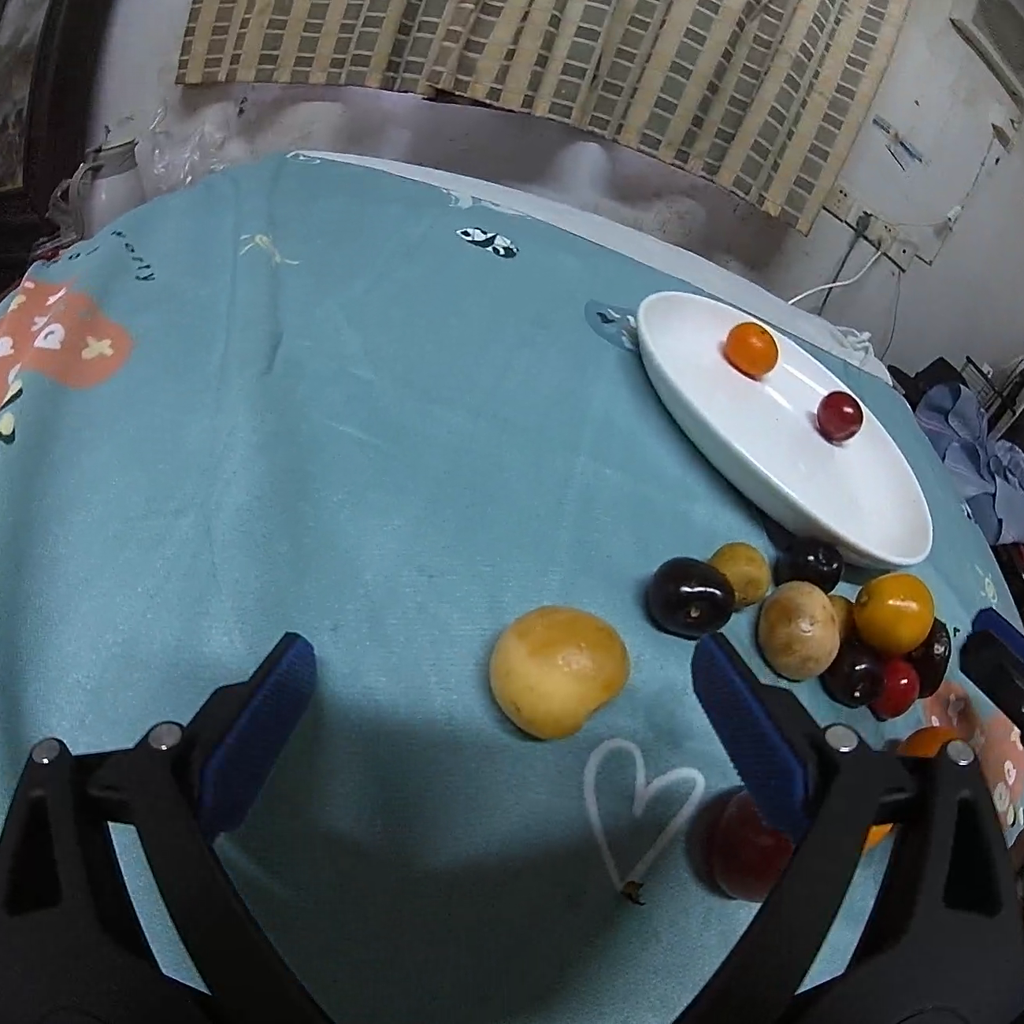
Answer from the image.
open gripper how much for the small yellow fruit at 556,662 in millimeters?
About 37 mm
